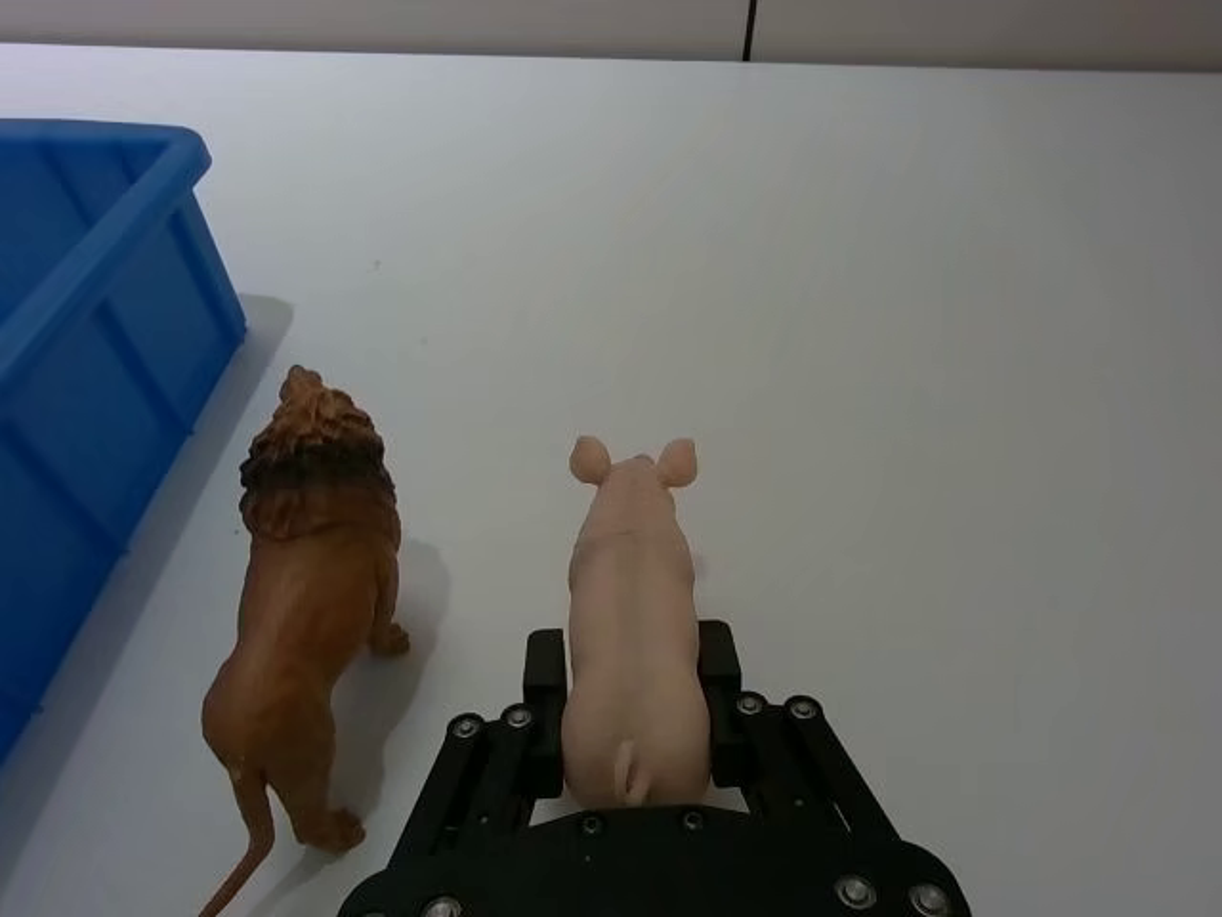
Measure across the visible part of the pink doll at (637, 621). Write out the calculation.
True size ≈ 2.7 cm
Edges: (569, 621), (697, 621)
Apparent size = 697 − 569 = 128 px
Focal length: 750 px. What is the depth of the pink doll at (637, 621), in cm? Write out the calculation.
Distance = focal length × true size ÷ apparent size = 750 × 2.7 ÷ 128 = 15.8 cm
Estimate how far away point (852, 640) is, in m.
0.203
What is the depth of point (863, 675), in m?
0.197
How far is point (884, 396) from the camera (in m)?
0.268
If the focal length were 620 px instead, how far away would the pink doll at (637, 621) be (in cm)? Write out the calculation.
Distance = focal length × true size ÷ apparent size = 620 × 2.7 ÷ 128 = 13.1 cm
